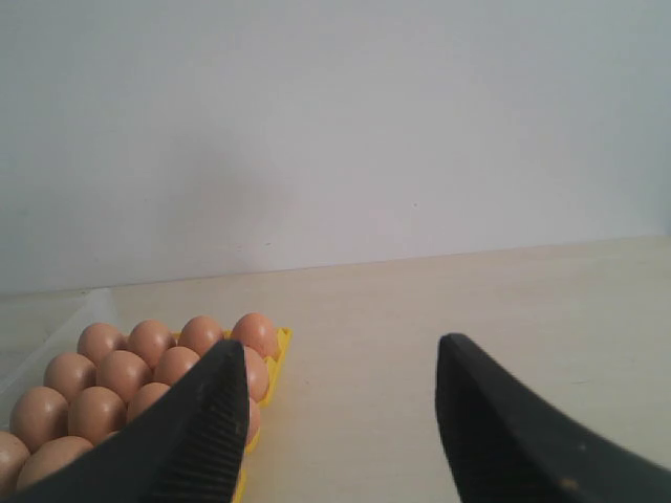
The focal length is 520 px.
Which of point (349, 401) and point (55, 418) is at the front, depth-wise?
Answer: point (55, 418)
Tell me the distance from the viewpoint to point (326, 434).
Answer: 424 mm
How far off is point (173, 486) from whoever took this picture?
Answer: 71 mm
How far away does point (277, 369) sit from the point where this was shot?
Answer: 453 mm
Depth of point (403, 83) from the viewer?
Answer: 646 mm
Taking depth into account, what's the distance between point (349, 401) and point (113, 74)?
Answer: 485 mm
